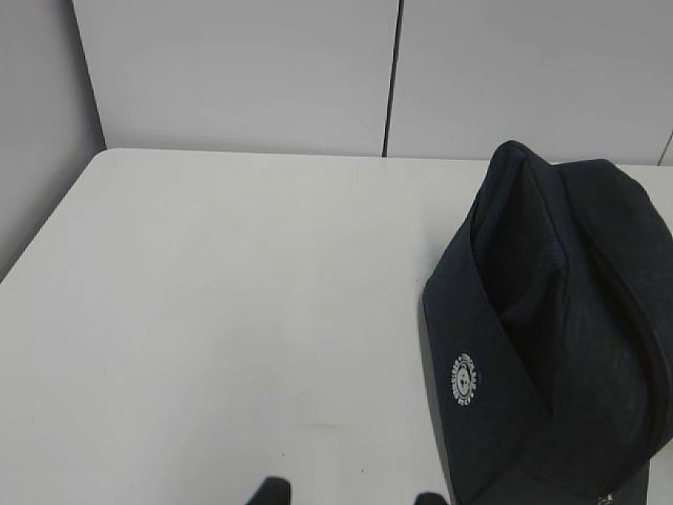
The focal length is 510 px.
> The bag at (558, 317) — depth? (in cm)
Approx. 28.6 cm.
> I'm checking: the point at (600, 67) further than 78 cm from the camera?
No.
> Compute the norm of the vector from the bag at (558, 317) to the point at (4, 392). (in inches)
Approx. 15.5 in.
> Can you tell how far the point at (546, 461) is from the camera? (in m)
Approx. 0.291 m.
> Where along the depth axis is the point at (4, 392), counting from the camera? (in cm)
Approx. 39.2 cm.
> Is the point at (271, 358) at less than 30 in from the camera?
Yes.
